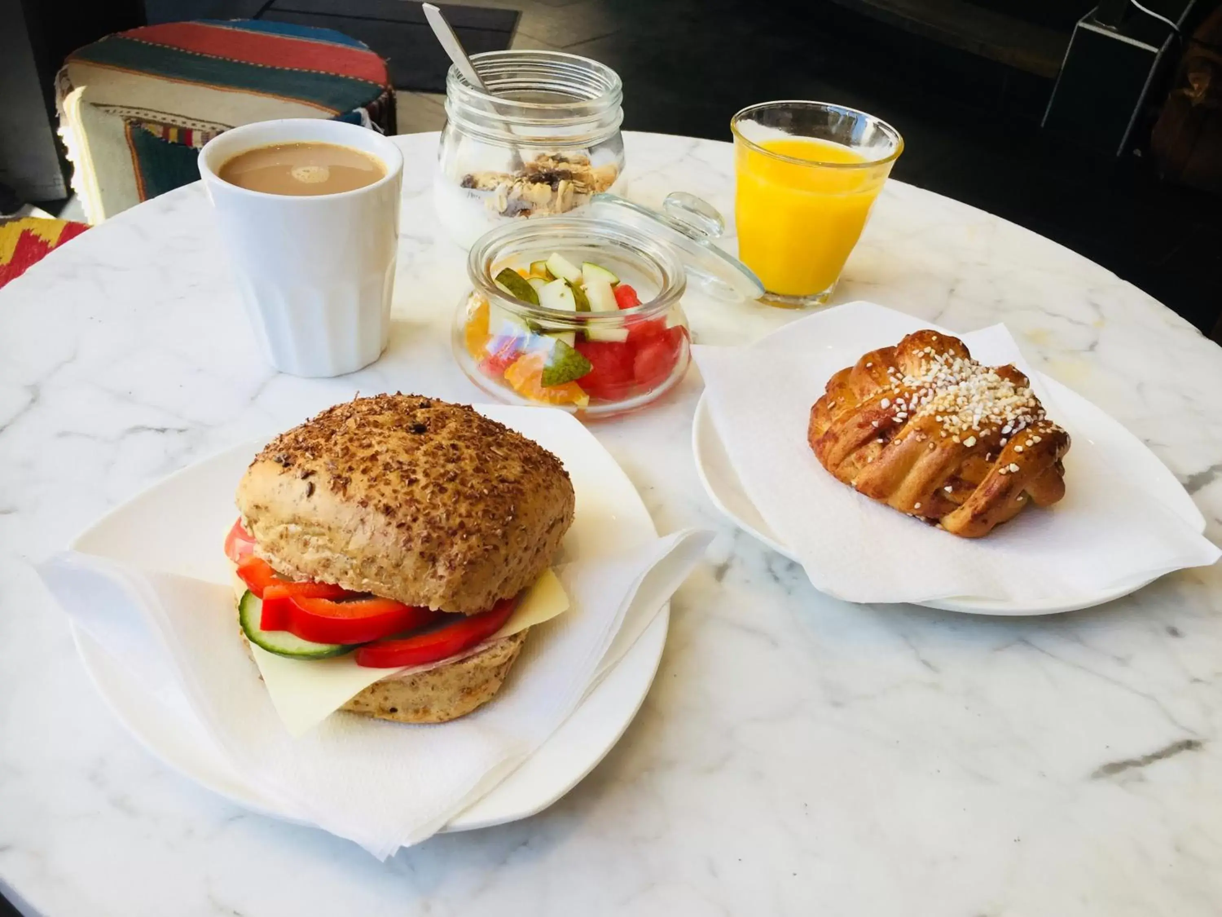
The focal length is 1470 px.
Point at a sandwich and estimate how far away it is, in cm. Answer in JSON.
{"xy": [398, 547], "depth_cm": 46.5}
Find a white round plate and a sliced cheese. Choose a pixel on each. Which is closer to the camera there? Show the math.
White round plate: at (194, 552), depth ≈ 50.9 cm
Sliced cheese: at (348, 677), depth ≈ 45.6 cm
Comparison: 45.6 < 50.9
Answer: sliced cheese
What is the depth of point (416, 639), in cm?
47.0
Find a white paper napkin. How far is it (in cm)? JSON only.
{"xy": [362, 750], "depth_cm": 45.0}
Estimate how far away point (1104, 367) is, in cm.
70.0
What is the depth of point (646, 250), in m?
0.662
